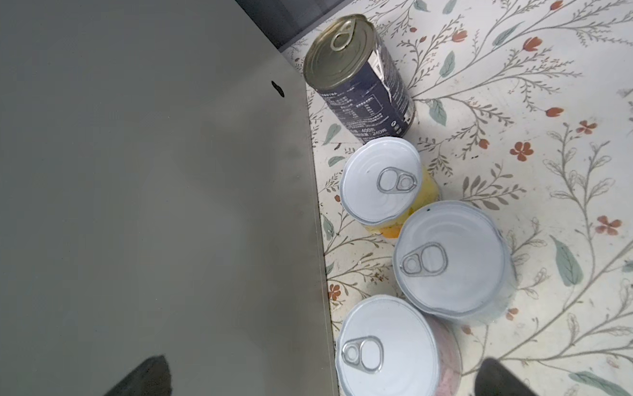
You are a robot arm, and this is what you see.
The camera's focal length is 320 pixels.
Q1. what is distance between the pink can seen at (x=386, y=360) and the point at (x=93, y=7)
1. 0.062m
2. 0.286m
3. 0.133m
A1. 2.

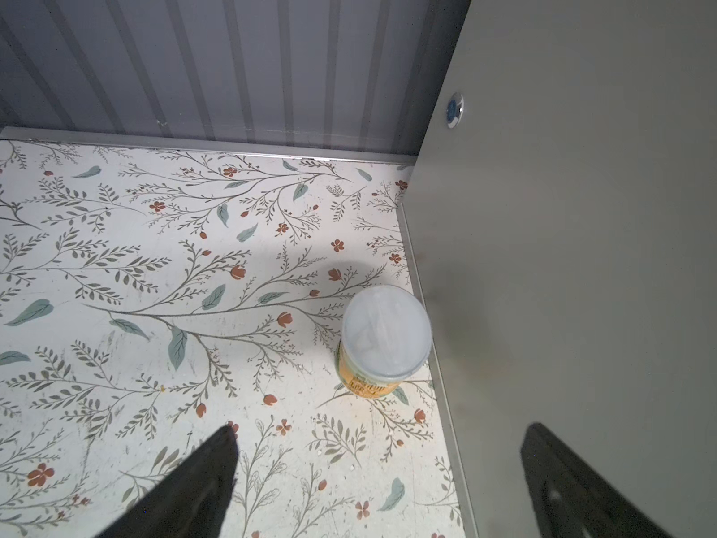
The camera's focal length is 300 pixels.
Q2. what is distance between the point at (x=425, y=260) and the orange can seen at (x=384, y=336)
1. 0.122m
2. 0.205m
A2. 1.

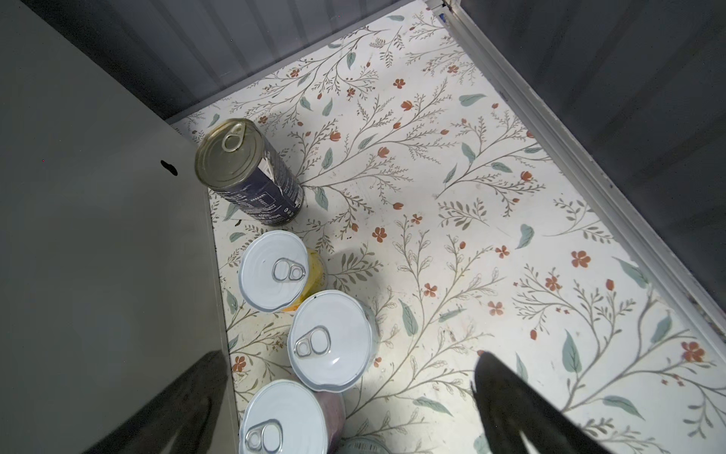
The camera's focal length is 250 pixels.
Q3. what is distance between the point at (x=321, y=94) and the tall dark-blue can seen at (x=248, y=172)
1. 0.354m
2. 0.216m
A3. 2.

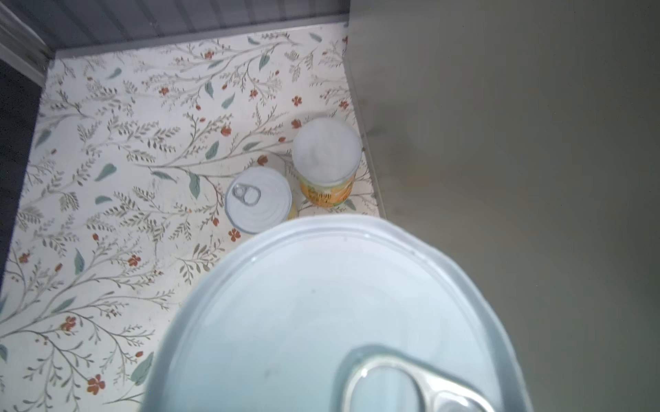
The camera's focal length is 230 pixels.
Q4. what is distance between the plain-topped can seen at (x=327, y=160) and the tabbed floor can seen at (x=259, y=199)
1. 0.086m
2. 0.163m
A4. 1.

